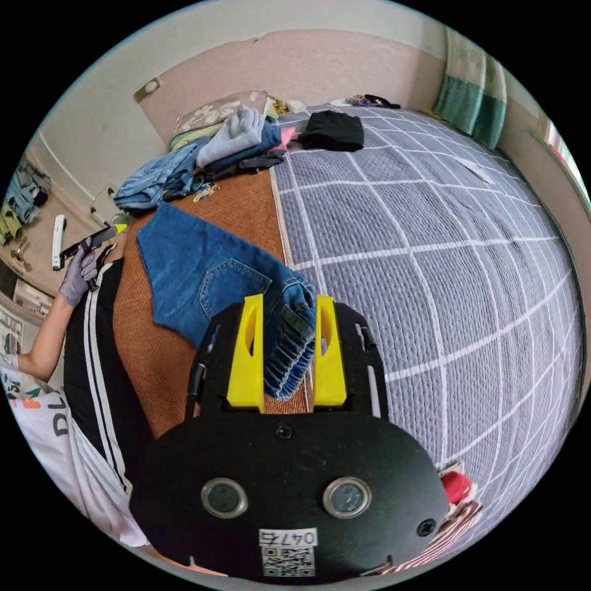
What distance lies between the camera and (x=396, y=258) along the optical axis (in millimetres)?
312

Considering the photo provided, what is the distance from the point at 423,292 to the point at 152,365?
2.095 feet

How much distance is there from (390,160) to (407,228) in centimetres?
31.8

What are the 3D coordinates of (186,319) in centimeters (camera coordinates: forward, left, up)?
(32.7, 24.3, -4.3)

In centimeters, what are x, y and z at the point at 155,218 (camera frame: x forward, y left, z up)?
(46.1, 52.2, 29.4)

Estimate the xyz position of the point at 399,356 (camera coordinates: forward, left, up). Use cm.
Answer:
(26.3, -17.7, -10.1)

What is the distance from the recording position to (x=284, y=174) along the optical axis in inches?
17.02

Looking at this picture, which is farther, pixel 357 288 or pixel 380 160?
pixel 380 160

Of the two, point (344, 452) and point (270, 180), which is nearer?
point (344, 452)

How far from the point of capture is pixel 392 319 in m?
0.280

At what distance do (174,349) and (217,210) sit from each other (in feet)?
1.280

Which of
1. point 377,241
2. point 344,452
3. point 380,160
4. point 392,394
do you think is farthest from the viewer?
point 380,160

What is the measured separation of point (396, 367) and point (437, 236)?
1.018 ft

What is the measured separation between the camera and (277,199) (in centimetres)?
39.6

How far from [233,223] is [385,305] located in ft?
1.330

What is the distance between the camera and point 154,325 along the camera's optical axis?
0.355 m

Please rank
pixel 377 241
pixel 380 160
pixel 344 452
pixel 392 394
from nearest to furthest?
pixel 344 452 → pixel 392 394 → pixel 377 241 → pixel 380 160

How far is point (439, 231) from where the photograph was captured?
0.311 metres

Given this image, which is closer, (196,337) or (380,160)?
(196,337)

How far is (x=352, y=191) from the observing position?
0.376 meters

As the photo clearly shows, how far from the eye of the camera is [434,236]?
31.0 cm

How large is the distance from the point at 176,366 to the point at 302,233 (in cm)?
40.9

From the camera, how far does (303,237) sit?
1.156 ft
